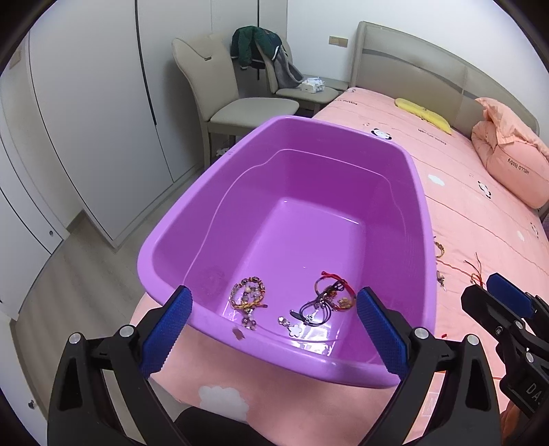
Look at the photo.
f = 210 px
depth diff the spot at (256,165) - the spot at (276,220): -10 centimeters
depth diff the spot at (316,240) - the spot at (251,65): -69 centimeters
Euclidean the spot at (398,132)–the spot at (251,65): 102 centimeters
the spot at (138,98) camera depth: 67 centimeters
